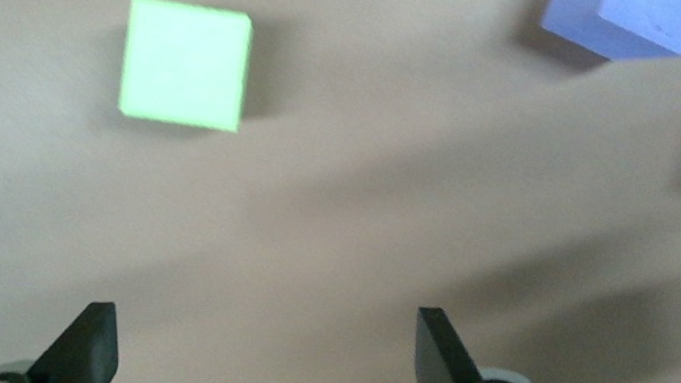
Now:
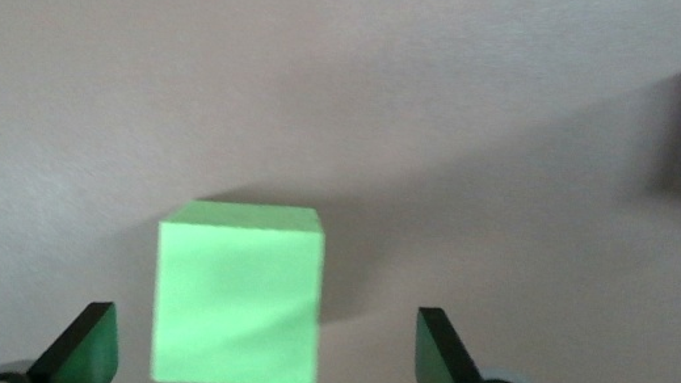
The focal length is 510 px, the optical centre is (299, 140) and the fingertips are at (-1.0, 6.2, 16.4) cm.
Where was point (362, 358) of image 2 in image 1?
[281, 149]
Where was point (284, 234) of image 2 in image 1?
[222, 16]
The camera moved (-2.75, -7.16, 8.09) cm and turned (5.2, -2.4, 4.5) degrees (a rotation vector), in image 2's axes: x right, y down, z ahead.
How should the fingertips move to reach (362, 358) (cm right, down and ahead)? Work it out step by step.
Same point in image 1: (281, 149)
Lens distortion: small
Corrected for the turn = (281, 149) rotated by (-5.2, 2.4, -4.5) degrees = (305, 196)
Parallax in y = 196 - 358 = -162 px
Pixels from centre = 196 - 140 = 56 px
Depth = (focal length × move down - pixels from centre × move ahead) / parallax = (510 × (-7.16) - 56 × 8.09) / (-162) = (-3651.6 - 453.04) / (-162) = -4104.64 / (-162) = 25.3 cm
Right of the camera = (x - centre x) × depth / focal length = (362 - 299) × 25.3 / 510 = 3.1 cm
Down from the camera = (y - centre y) × depth / focal length = (358 - 140) × 25.3 / 510 = 10.8 cm
From the fingertips = (right, down, depth) - fingertips = (3.1, 10.8, 25.3) - (-1.0, 6.2, 16.4) = (4.1, 4.6, 8.9) cm
Between the fingers? no
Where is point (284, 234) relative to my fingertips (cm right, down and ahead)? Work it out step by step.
Same point in image 1: (222, 16)
Lens distortion: small
Corrected for the turn = (222, 16) rotated by (-5.2, 2.4, -4.5) degrees = (237, 70)
Parallax in y = 70 - 234 = -164 px
Pixels from centre = 70 - 140 = -70 px
Depth = (focal length × move down - pixels from centre × move ahead) / parallax = (510 × (-7.16) - (-70) × 8.09) / (-164) = (-3651.6 - (-566.3)) / (-164) = -3085.3 / (-164) = 18.8 cm
Right of the camera = (x - centre x) × depth / focal length = (284 - 299) × 18.8 / 510 = -0.6 cm
Down from the camera = (y - centre y) × depth / focal length = (234 - 140) × 18.8 / 510 = 3.5 cm
From the fingertips = (right, down, depth) - fingertips = (-0.6, 3.5, 18.8) - (-1.0, 6.2, 16.4) = (0.4, -2.7, 2.4) cm
Between the fingers? no
